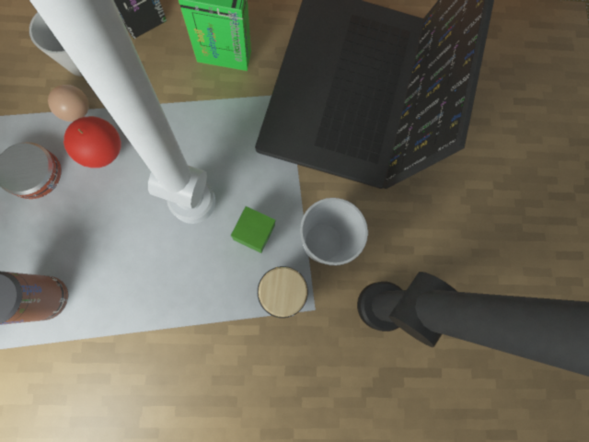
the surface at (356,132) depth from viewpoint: 66.6 cm
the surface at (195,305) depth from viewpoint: 60.6 cm
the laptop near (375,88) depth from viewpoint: 68.4 cm
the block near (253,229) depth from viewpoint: 58.4 cm
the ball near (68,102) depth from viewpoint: 60.3 cm
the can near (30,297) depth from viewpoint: 49.9 cm
